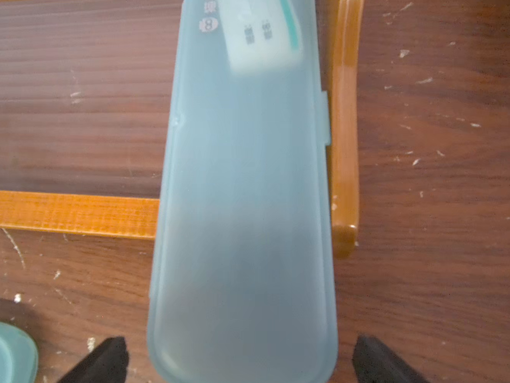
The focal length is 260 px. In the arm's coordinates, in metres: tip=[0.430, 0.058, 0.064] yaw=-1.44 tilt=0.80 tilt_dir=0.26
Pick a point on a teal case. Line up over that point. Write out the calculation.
Teal case: at (242, 338)
Spot straight below the gripper: (229, 353)
Offset right in the image ~ 0.005 m
Offset up in the image ~ 0.005 m
Image right, in the arm's axes = (cos(yaw), sin(yaw)) = (cos(-1.44), sin(-1.44)) = (0.130, -0.991)
Image up, in the arm's axes = (-sin(yaw), cos(yaw)) = (0.991, 0.130)
Move = offset right * image right + offset up * image up = 0.005 * (0.130, -0.991) + 0.005 * (0.991, 0.130) = (0.006, -0.004) m
Goal = tip + move = (0.430, 0.058) + (0.006, -0.004) = (0.436, 0.054) m
Length of the move = sqrt(0.006**2 + (-0.004)**2) = 0.007 m
Lined up to begin with (within 0.02 m)? 0.007 < 0.02, so yes
